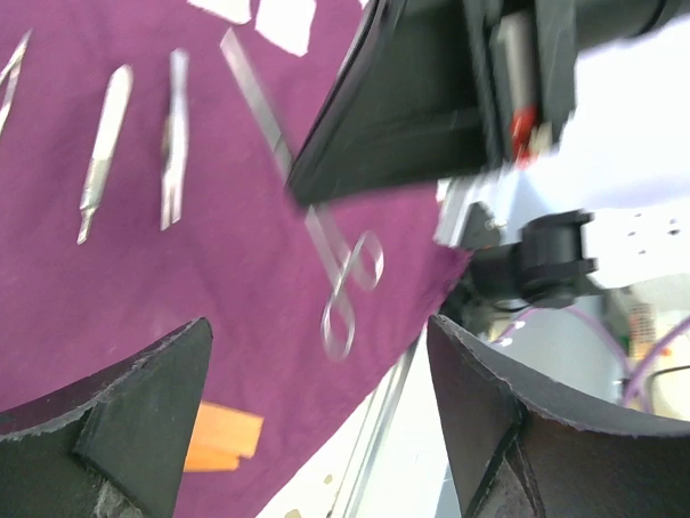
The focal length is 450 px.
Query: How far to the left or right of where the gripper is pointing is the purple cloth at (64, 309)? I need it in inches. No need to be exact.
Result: 6 in to the left.
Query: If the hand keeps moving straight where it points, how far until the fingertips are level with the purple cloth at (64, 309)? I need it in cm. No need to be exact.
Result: Approximately 6 cm.
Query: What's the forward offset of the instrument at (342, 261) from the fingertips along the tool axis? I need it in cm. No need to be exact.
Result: Approximately 18 cm.
